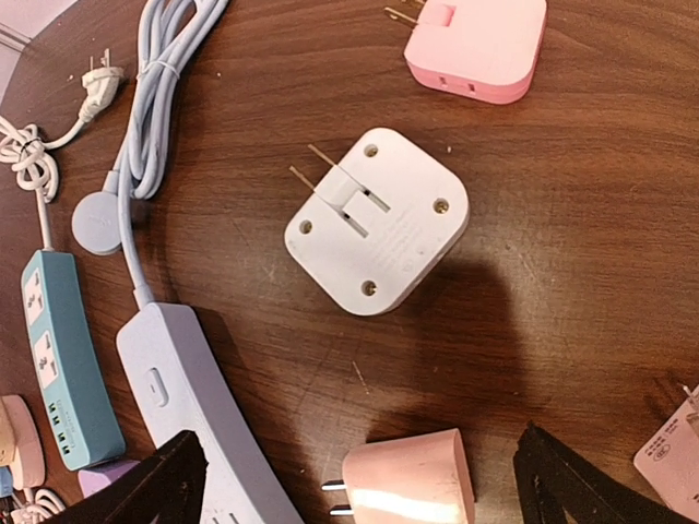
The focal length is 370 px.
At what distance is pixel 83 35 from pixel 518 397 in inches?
20.74

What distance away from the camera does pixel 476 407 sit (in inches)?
5.20

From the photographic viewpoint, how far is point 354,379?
14.9cm

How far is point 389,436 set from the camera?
0.142 metres

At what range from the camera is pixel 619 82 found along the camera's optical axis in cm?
12.4

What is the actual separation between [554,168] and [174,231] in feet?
0.636

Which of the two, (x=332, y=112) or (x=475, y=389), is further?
(x=332, y=112)

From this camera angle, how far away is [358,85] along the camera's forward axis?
0.165 meters

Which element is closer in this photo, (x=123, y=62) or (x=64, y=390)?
(x=64, y=390)

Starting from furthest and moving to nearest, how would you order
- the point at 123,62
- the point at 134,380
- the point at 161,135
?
the point at 123,62 → the point at 161,135 → the point at 134,380

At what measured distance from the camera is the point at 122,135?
8.88 inches

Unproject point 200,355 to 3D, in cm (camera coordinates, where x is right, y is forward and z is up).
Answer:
(-7.3, 16.2, -4.6)

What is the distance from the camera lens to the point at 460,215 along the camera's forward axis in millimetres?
127

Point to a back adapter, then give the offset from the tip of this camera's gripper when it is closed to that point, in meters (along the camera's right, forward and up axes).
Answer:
(477, 49), offset (0.049, 0.039, 0.142)

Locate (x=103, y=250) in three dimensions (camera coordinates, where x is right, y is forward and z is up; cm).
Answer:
(-14.4, 17.8, 0.5)

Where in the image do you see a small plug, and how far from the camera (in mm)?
[410,489], 109 mm

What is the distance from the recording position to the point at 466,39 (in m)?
0.133

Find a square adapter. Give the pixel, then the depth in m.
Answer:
(377, 222), 0.137 m

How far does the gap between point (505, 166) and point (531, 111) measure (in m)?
0.029

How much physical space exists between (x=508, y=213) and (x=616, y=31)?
0.116m
